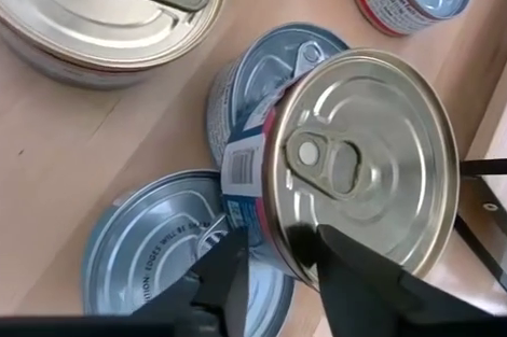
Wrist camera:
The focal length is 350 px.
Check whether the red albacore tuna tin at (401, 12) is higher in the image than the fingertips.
yes
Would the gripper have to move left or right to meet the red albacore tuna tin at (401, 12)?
right
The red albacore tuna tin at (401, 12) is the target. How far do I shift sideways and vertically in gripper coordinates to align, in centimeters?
8.7 cm to the right; 8.0 cm up
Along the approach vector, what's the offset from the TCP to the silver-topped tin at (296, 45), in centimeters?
about 7.7 cm
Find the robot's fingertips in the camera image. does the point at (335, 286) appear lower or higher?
lower
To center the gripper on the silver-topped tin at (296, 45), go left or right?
right
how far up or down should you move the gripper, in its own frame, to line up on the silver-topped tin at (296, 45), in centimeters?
5.9 cm up
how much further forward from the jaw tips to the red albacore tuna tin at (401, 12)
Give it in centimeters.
about 14.4 cm
